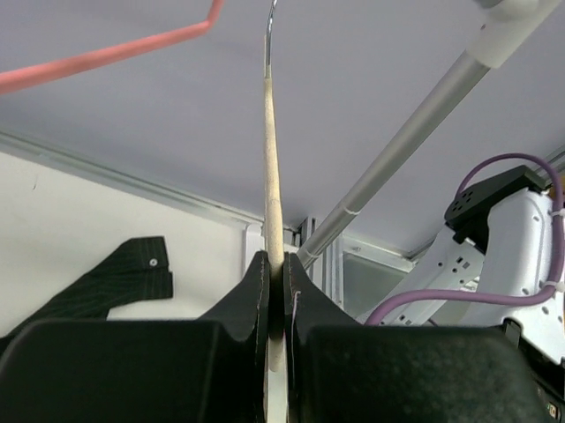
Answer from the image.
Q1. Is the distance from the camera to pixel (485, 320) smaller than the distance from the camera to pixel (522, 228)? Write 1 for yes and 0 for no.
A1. 1

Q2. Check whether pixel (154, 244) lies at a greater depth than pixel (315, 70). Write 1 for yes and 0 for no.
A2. 1

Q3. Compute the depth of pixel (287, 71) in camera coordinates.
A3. Looks like 509 mm.

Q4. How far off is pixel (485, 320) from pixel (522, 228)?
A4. Around 102 mm.

